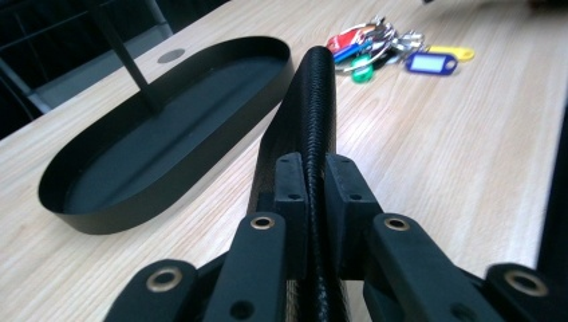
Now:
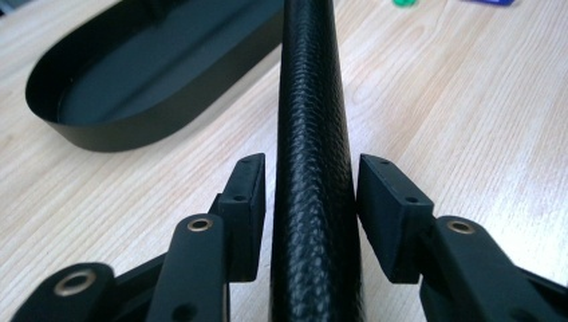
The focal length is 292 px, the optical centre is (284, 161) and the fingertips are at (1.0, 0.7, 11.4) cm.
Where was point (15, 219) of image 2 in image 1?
[15, 305]
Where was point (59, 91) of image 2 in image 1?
[67, 183]
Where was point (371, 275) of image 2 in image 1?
out of view
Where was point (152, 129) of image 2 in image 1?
[143, 210]
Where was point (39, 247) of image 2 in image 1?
out of view
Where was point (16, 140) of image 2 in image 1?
[28, 229]
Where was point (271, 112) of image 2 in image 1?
[245, 186]
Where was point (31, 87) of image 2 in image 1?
[45, 181]
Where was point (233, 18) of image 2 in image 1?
[220, 104]
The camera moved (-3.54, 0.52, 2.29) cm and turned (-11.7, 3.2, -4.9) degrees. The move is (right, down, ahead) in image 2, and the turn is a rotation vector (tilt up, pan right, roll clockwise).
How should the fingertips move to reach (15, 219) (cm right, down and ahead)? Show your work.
Match in image 1: (15, 305)
Lens distortion: small
With the camera's turn undone = (15, 305) rotated by (11.7, -3.2, 4.9) degrees = (-5, 219)
Disparity in x = -5 - 15 = -20 px
Pixels from centre = -5 - 284 = -289 px
Depth = (focal length · move right - pixels from centre · move ahead) / disparity = (292 · (-3.54) - (-289) · 2.29) / (-20) = (-1033.68 - (-661.81)) / (-20) = -371.87 / (-20) = 18.6 cm
Right of the camera ≈ -17.3 cm
Down from the camera ≈ 3.7 cm
From the fingertips = (right, down, depth) - fingertips = (-17.3, 3.7, 18.6) - (1.0, 0.7, 11.4) = (-18.3, 3.0, 7.2) cm
Is that point where the fingertips would close? no
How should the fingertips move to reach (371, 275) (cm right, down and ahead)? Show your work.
Match in image 1: out of view, so can't triangulate
Estimated depth ≈ 14.4 cm
Right of the camera = (x - centre x) · depth / focal length = (371 - 284) · 14.4 / 292 = 4.3 cm
Down from the camera = (y - centre y) · depth / focal length = (275 - 161) · 14.4 / 292 = 5.6 cm
From the fingertips = (right, down, depth) - fingertips = (4.3, 5.6, 14.4) - (1.0, 0.7, 11.4) = (3.3, 4.9, 3.0) cm
Is that point where the fingertips would close? no
